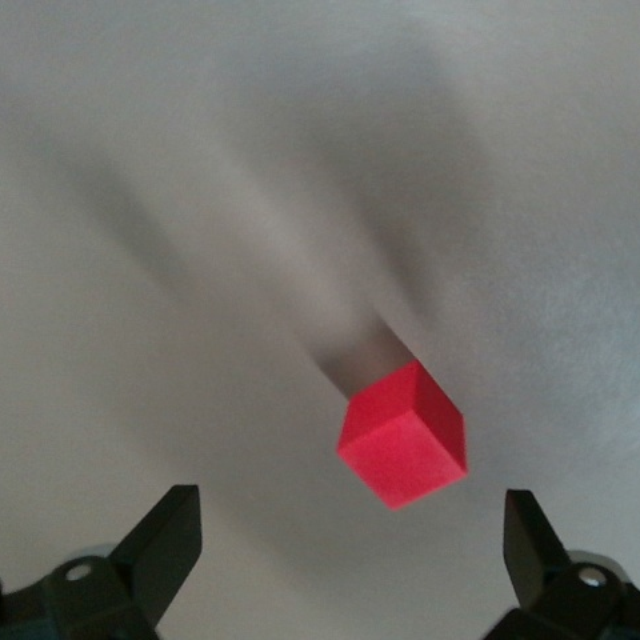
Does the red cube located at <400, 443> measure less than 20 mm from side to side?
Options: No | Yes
No
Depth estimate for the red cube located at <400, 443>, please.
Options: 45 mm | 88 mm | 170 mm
170 mm
